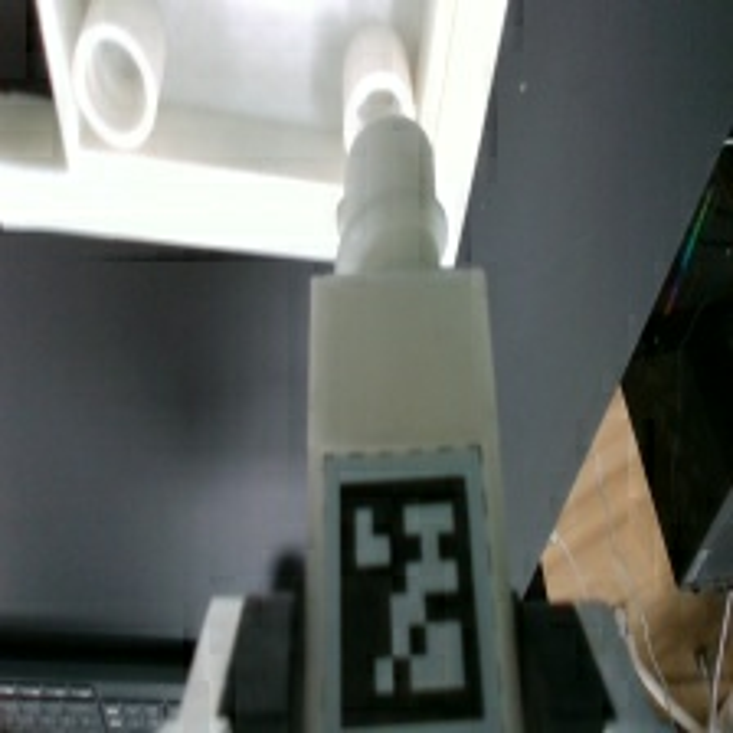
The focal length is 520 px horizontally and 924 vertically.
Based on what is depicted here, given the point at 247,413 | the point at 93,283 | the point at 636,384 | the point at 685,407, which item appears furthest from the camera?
the point at 636,384

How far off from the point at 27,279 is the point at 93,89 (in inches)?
4.35

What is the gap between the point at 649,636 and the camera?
7.291 ft

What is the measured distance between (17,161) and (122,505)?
19.5 cm

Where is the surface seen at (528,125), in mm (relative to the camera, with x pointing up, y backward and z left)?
(70, -273, -82)

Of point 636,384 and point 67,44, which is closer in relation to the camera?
point 67,44

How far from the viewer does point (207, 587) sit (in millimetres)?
450

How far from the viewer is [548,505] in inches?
17.01

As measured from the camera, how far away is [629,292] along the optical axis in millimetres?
331

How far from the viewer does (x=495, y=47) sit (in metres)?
0.221

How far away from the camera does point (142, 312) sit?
0.309 meters

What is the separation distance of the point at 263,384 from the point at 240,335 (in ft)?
0.095

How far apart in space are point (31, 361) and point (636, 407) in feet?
4.119

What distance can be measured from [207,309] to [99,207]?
78mm

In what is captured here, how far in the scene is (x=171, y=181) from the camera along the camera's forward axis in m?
0.237

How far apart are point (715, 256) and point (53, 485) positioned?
1212mm

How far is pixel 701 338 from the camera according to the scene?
1105 millimetres

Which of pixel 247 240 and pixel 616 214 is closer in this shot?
pixel 247 240

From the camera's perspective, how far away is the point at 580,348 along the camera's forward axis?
351 mm

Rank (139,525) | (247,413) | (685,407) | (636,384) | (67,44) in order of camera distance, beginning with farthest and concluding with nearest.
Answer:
(636,384)
(685,407)
(139,525)
(247,413)
(67,44)

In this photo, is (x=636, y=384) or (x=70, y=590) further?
(x=636, y=384)

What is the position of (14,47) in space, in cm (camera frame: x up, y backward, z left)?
(8.0, -23.3, 16.1)

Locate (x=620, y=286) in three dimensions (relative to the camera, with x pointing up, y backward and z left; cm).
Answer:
(2.6, -32.8, -15.7)
